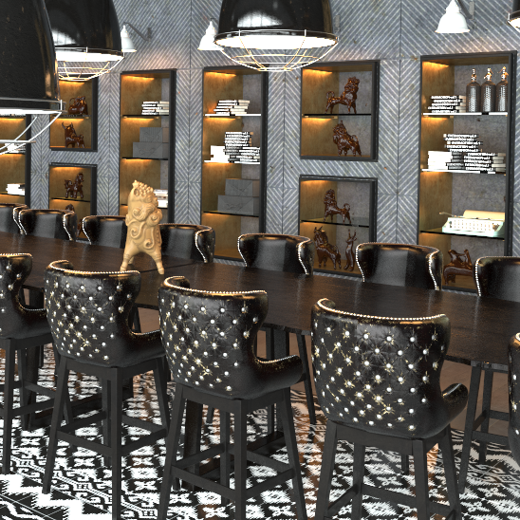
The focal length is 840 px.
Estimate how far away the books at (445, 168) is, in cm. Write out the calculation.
Opposite edges: (426, 168), (464, 167)
Real size ≈ 30.5 cm
Size in the image = √((464 − 426)² + (168 − 167)²) = 38 px
Distance = focal length × real size ÷ size in the image = 840 × 30.5 ÷ 38 = 674.2 cm
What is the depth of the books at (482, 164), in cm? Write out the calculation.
Opposite edges: (464, 165), (505, 165)
Real size ≈ 31.7 cm
Size in the image = 505 − 464 = 41 px
Distance = focal length × real size ÷ size in the image = 840 × 31.7 ÷ 41 = 649.5 cm
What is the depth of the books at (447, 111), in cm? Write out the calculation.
Opposite edges: (429, 112), (466, 111)
Real size ≈ 29.9 cm
Size in the image = √((466 − 429)² + (112 − 111)²) = 37 px
Distance = focal length × real size ÷ size in the image = 840 × 29.9 ÷ 37 = 678.8 cm
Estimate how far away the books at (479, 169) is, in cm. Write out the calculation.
Opposite edges: (465, 169), (505, 169)
Real size ≈ 31.2 cm
Size in the image = 505 − 465 = 40 px
Distance = focal length × real size ÷ size in the image = 840 × 31.2 ÷ 40 = 655.2 cm
